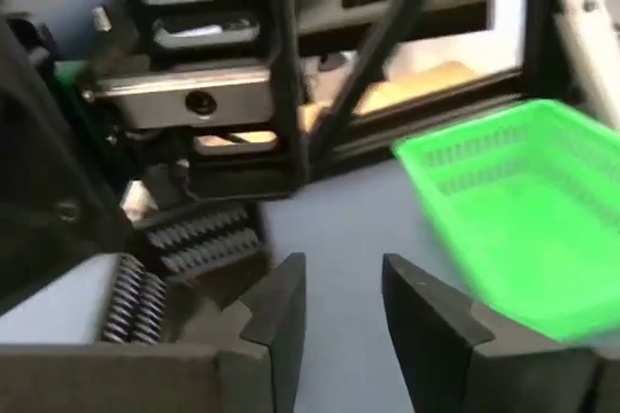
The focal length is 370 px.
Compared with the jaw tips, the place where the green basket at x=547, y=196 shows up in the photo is higher.
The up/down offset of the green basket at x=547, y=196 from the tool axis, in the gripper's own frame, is 2.1cm down.
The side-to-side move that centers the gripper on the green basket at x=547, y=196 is 15.0cm right.
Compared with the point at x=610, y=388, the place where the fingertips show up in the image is higher.
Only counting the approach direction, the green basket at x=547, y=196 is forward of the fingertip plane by 14.0cm.
